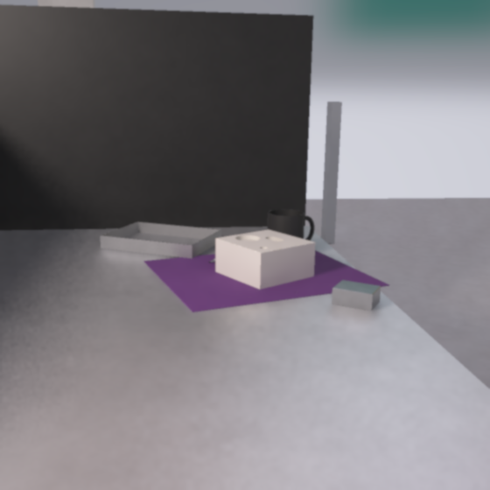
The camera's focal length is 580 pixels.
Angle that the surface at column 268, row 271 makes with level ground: 90°
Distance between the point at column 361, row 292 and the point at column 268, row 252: 7 inches
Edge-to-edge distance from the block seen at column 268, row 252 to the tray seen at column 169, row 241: 4 inches
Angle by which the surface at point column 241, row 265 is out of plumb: 0°
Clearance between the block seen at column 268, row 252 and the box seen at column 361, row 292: 4 inches
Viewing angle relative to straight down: 76°
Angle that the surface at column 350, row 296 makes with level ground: 89°
